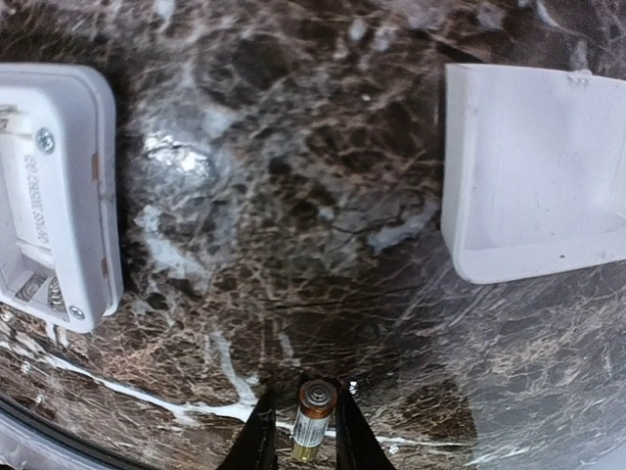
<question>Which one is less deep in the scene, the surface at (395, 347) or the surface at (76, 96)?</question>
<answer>the surface at (76, 96)</answer>
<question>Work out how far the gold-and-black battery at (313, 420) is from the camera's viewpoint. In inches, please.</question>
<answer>2.9 inches</answer>
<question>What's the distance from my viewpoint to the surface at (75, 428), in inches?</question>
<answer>5.3 inches</answer>
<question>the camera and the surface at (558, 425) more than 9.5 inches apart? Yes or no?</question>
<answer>no</answer>
